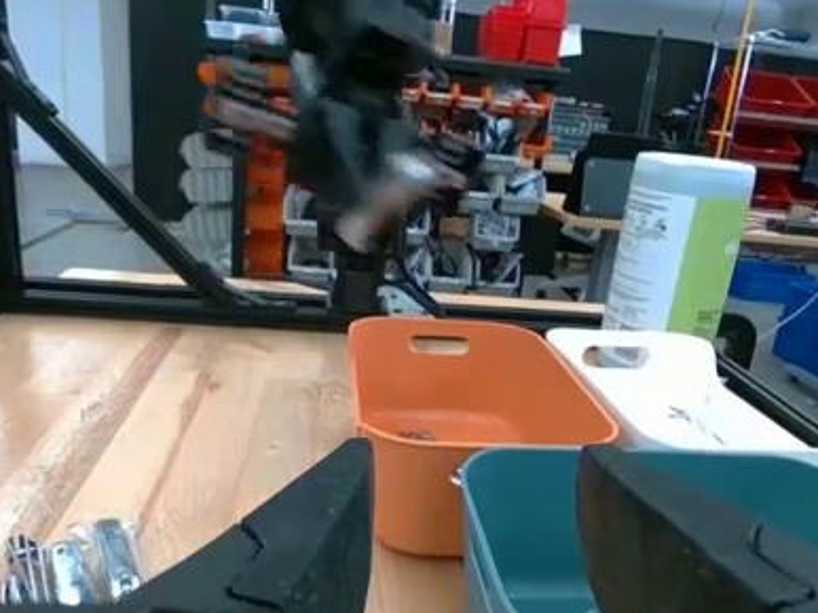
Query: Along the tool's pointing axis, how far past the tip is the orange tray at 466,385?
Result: 0.405 m
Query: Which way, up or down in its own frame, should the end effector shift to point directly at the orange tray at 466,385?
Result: down
